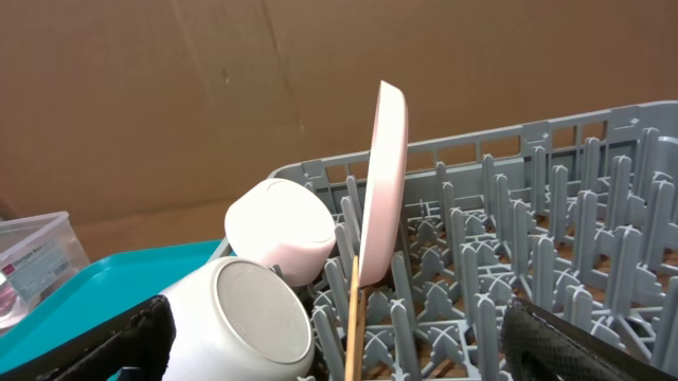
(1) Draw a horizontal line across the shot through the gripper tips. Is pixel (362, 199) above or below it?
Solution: above
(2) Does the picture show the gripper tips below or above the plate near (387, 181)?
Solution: below
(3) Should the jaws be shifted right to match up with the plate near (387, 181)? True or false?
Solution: true
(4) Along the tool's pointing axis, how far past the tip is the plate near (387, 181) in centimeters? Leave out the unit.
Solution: 14.2
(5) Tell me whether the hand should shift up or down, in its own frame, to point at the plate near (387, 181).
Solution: down
